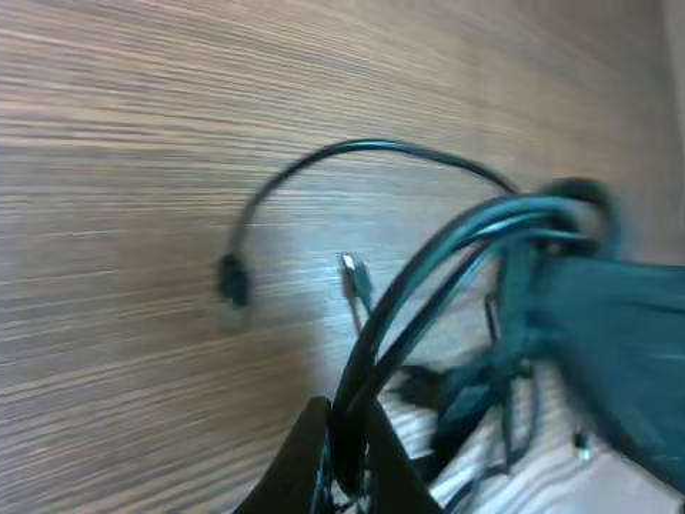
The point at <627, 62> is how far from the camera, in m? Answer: approximately 0.568 meters
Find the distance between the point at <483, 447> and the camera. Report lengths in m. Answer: approximately 0.305 meters
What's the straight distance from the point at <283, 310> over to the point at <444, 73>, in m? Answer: approximately 0.206 meters
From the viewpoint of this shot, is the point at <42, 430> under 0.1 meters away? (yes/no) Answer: no
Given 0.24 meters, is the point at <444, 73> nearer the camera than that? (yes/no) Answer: no
